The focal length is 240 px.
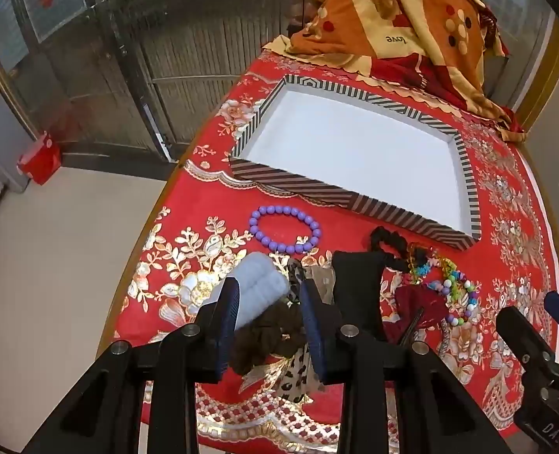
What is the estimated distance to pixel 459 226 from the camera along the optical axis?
26.9 cm

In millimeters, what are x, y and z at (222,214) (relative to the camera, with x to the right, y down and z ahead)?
(-66, -15, 272)

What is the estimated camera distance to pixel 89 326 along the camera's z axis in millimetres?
895

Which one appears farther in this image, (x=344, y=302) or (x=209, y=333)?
(x=344, y=302)

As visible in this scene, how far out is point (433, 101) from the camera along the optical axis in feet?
1.38

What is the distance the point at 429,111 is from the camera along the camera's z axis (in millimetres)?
402

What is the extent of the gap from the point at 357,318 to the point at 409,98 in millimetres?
477

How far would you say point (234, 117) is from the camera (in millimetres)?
345

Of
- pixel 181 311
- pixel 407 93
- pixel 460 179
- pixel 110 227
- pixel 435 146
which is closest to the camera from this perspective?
pixel 181 311

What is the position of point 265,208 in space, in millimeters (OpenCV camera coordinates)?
(-15, -20, 267)

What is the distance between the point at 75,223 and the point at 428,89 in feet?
6.14

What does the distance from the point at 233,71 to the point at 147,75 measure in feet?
1.46

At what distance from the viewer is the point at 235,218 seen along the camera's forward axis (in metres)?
0.27

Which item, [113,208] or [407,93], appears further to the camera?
[113,208]

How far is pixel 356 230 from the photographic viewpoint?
0.27 metres

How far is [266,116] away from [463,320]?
1.266ft

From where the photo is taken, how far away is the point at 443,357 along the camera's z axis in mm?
193

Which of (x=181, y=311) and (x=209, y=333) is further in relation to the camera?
(x=181, y=311)

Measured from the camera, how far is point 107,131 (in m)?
1.16

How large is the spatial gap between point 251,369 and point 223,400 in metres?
0.05

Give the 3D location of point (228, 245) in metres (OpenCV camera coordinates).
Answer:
(-0.055, 0.020, 0.254)

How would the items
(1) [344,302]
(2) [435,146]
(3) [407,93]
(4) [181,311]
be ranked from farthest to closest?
(3) [407,93] > (2) [435,146] > (4) [181,311] > (1) [344,302]

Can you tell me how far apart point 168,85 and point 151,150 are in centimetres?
51.4
